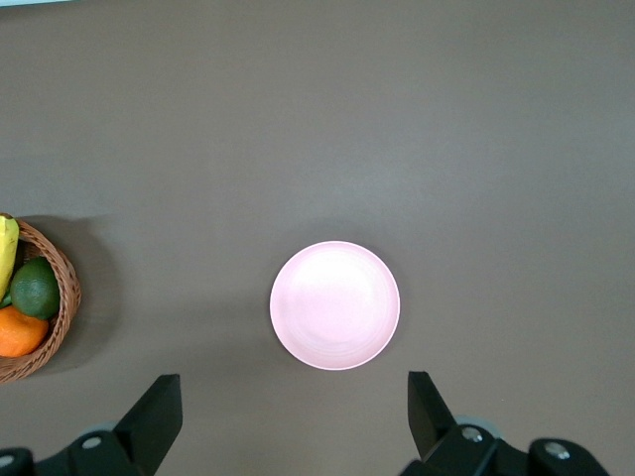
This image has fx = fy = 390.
<question>Please say whether the pink plate seen at (335, 305) lies to the right of the robot's hand. (yes/no)</question>
<answer>Yes</answer>
<question>what depth is the pink plate seen at (335, 305) at</question>
<answer>59.7 centimeters</answer>
